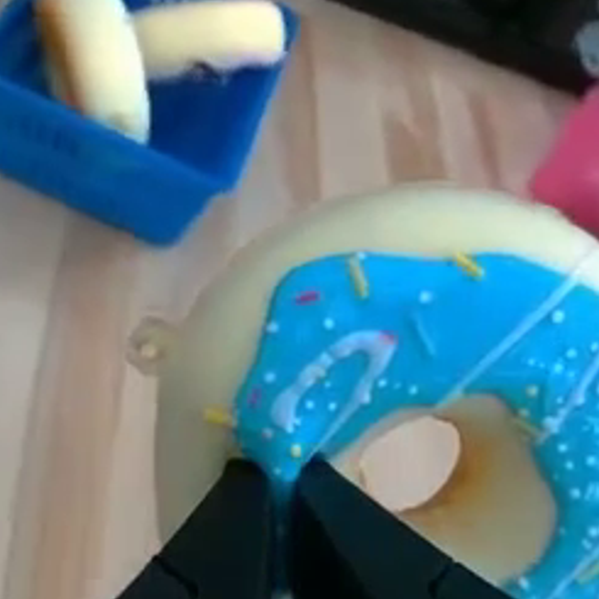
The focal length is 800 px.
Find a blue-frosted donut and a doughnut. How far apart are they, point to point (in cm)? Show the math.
Blue-frosted donut: at (399, 333), depth ≈ 10.2 cm
Doughnut: at (94, 69), depth ≈ 30.6 cm
Offset in the image plane ≈ 13.2 cm
Depth offset = 30.6 - 10.2 = 20.4 cm
Distance = sqrt(offset in the image plane^2 + depth offset^2) = sqrt(13.2^2 + 20.4^2) = 24.3 cm
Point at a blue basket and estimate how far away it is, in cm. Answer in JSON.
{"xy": [143, 187], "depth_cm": 32.8}
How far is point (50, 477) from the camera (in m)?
0.282
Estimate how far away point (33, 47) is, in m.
0.331
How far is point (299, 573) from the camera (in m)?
0.097
